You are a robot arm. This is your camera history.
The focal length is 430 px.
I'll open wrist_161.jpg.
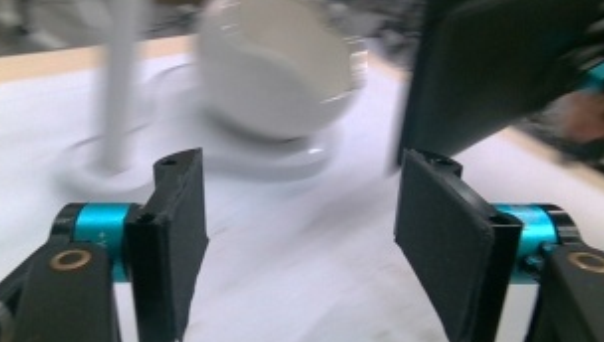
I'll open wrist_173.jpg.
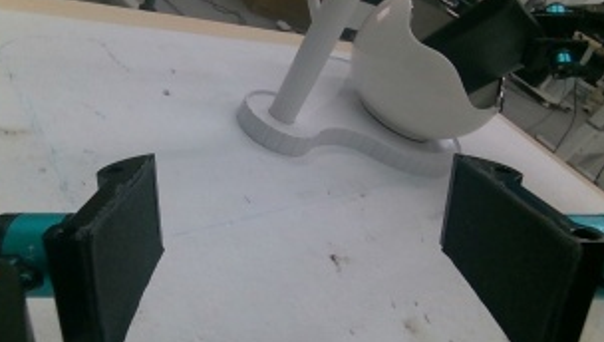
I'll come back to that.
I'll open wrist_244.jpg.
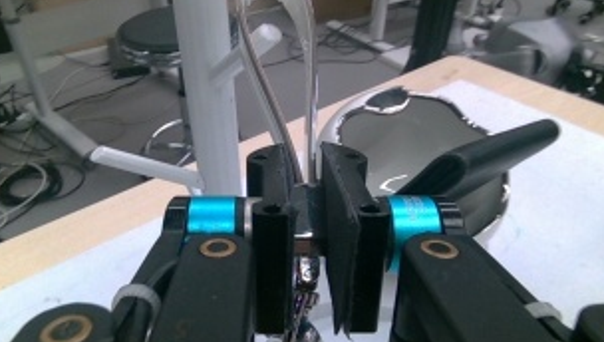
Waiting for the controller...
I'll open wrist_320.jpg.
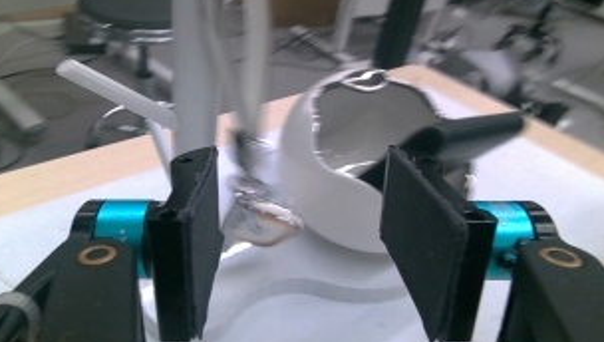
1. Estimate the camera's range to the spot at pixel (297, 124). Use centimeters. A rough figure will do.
28
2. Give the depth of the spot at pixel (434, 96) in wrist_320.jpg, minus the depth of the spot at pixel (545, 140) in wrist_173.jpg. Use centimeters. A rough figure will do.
-240
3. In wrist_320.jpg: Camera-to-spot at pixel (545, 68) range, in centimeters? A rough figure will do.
258
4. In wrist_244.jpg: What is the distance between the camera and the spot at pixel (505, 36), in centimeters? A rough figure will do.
181
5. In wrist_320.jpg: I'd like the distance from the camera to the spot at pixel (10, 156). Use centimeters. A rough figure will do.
128
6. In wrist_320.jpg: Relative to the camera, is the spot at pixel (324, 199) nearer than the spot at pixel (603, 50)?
Yep
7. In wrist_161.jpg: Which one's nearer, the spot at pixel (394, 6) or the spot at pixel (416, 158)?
spot at pixel (416, 158)
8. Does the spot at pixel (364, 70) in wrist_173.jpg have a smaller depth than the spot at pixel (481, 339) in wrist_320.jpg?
Nope
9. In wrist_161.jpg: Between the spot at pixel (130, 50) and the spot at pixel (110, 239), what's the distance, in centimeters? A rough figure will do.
17
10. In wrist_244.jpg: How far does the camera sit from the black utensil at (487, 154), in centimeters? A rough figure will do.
23
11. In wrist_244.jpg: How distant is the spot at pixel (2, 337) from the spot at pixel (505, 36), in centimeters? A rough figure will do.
196
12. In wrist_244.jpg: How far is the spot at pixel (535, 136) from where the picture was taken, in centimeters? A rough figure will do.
26
